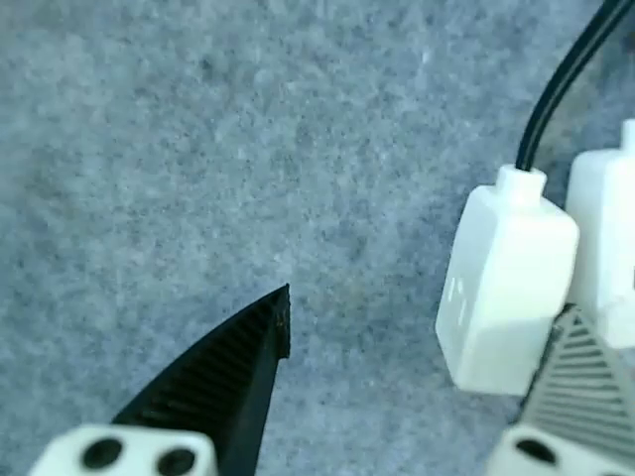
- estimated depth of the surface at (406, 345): 141 millimeters
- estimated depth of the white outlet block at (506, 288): 106 millimeters
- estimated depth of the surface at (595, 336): 102 millimeters
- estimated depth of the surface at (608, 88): 109 millimeters
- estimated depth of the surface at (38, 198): 121 millimeters
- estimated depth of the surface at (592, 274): 114 millimeters
